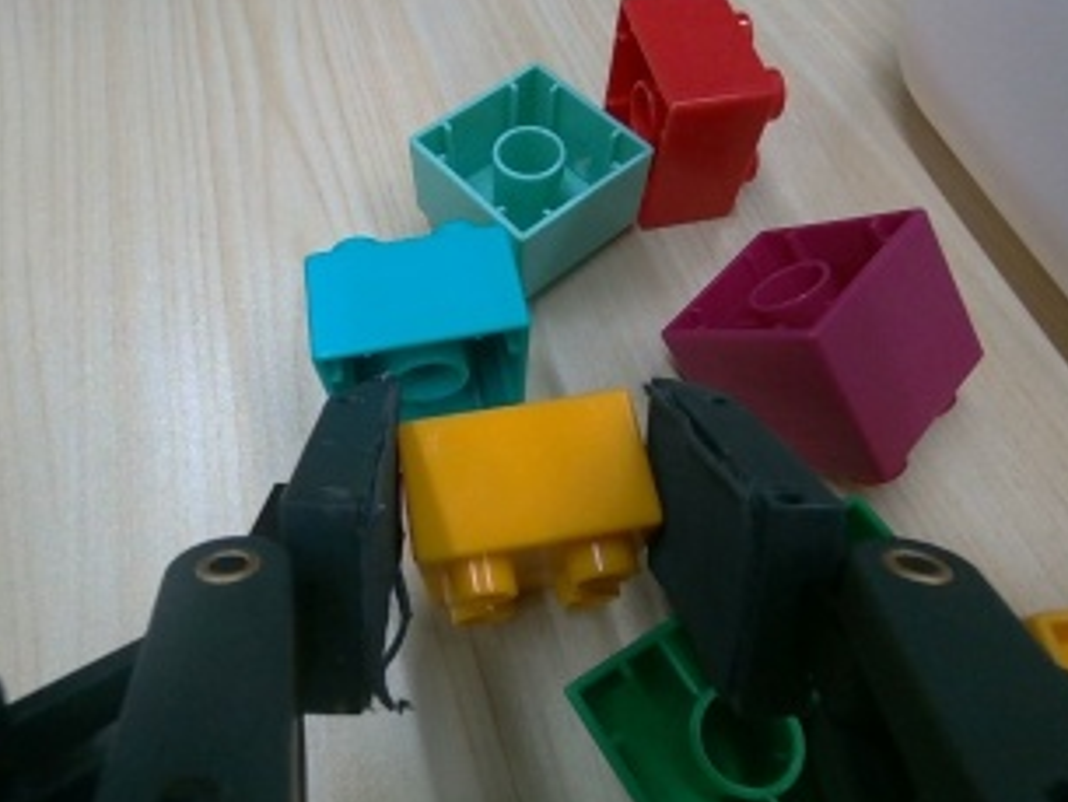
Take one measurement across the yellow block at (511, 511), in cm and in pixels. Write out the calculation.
Real size ≈ 2.8 cm
Opposite edges: (412, 527), (654, 489)
Size in pixels = √((654 − 412)² + (527 − 489)²) = 245 px
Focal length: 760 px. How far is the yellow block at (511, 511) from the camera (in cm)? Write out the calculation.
Distance from the camera = focal length × real size / size in pixels = 760 × 2.8 / 245 = 8.7 cm
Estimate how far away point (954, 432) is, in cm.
13.0
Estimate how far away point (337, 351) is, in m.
0.106
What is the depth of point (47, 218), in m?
0.162
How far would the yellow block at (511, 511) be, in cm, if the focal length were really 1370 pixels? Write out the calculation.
Distance from the camera = focal length × real size / size in pixels = 1370 × 2.8 / 245 = 15.7 cm
